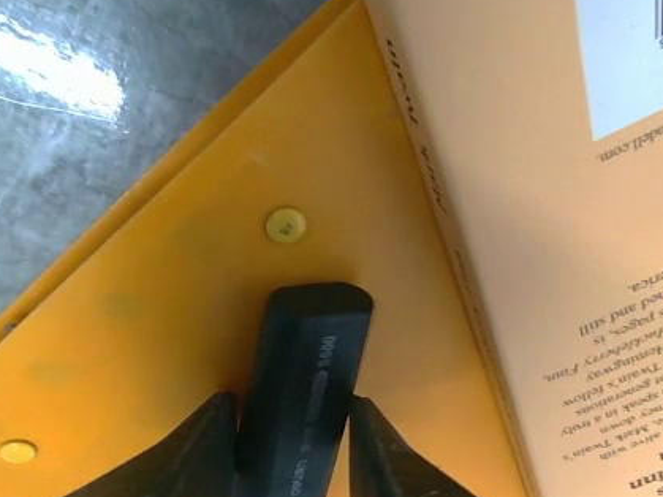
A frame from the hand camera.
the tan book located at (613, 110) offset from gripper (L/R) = 5.3 centimeters right
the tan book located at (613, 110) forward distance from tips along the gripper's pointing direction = 0.9 centimeters
